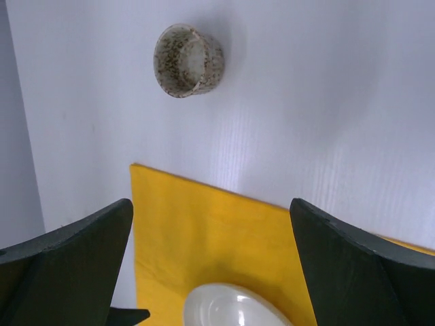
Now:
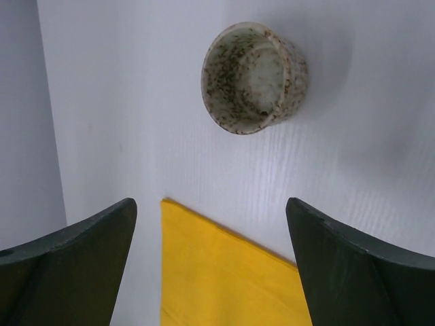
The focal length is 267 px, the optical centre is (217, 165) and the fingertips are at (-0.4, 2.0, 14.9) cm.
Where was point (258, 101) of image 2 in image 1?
[194, 77]
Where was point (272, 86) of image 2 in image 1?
[201, 66]
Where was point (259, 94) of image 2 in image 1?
[194, 72]
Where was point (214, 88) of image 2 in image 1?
[163, 69]
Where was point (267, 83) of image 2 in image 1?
[198, 64]
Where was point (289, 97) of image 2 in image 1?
[208, 70]
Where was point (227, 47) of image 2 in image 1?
[169, 40]
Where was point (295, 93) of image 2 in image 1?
[214, 68]
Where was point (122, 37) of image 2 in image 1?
[89, 36]
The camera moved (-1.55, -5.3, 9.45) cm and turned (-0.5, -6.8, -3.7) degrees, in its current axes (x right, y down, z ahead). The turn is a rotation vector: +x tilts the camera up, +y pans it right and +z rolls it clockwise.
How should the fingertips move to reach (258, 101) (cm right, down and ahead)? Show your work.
In image 1: (194, 77)
Lens distortion: small
With the camera's turn undone = (194, 77) rotated by (0.5, 6.8, 3.7) degrees = (232, 74)
Disparity in y = 74 - 101 = -27 px
Pixels from centre = 74 - 165 = -91 px
Depth = (focal length × move down - pixels from centre × move ahead) / disparity = (267 × (-5.3) - (-91) × 9.45) / (-27) = (-1415.1 - (-859.95)) / (-27) = -555.15 / (-27) = 20.6 cm
Right of the camera = (x - centre x) × depth / focal length = (258 - 217) × 20.6 / 267 = 3.2 cm
Down from the camera = (y - centre y) × depth / focal length = (101 - 165) × 20.6 / 267 = -4.9 cm
From the fingertips = (right, down, depth) - fingertips = (3.2, -4.9, 20.6) - (-0.4, 2.0, 14.9) = (3.6, -6.9, 5.7) cm
Is that point where the fingertips would close? no
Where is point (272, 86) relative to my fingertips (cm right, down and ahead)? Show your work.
In image 1: (201, 66)
Lens distortion: small
With the camera's turn undone = (201, 66) rotated by (0.5, 6.8, 3.7) degrees = (239, 63)
Disparity in x = 239 - 272 = -33 px
Pixels from centre = 239 - 217 = 22 px
Depth = (focal length × move right - pixels from centre × move ahead) / disparity = (267 × (-1.55) - 22 × 9.45) / (-33) = (-413.85 - 207.9) / (-33) = -621.75 / (-33) = 18.8 cm
Right of the camera = (x - centre x) × depth / focal length = (272 - 217) × 18.8 / 267 = 3.9 cm
Down from the camera = (y - centre y) × depth / focal length = (86 - 165) × 18.8 / 267 = -5.6 cm
From the fingertips = (right, down, depth) - fingertips = (3.9, -5.6, 18.8) - (-0.4, 2.0, 14.9) = (4.3, -7.6, 3.9) cm
Is that point where the fingertips would close? no
